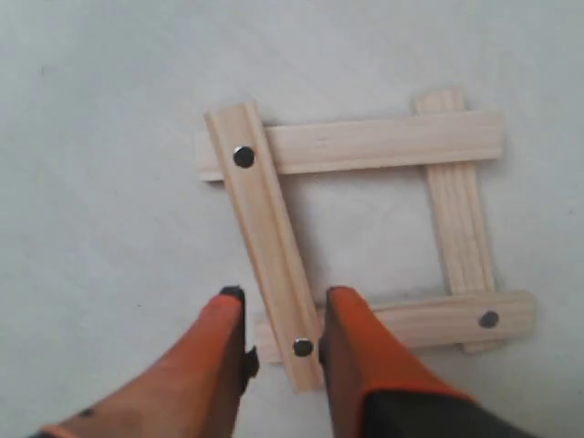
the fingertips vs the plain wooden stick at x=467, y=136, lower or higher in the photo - lower
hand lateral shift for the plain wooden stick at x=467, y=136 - 2.5 inches to the right
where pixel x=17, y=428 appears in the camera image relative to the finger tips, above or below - below
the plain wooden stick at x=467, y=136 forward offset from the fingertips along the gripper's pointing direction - 2.2 inches
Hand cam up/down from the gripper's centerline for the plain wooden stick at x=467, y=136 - up
